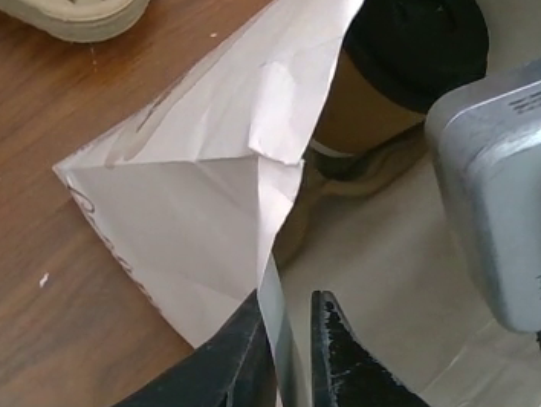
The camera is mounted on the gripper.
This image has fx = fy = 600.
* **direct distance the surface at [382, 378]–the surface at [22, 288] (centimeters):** 32.4
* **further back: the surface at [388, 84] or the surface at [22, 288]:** surface at [22, 288]
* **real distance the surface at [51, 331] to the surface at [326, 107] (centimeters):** 20.8
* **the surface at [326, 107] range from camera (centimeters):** 33.6
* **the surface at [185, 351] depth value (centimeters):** 37.2
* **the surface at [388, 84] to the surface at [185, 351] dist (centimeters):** 20.1
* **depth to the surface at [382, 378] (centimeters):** 9.0
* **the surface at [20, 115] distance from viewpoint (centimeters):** 39.4
